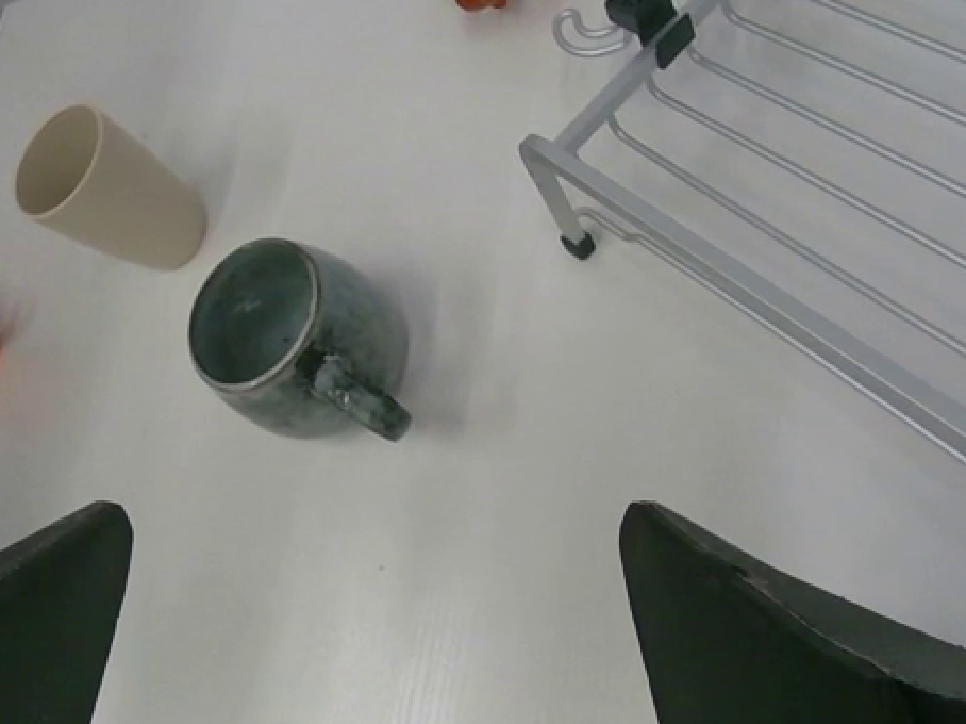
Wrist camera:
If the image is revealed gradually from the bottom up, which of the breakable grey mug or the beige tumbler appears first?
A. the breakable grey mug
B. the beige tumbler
A
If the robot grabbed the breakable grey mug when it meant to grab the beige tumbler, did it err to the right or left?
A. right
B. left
A
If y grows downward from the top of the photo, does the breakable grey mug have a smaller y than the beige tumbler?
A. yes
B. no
B
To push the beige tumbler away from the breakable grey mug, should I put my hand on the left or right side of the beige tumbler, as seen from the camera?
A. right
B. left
A
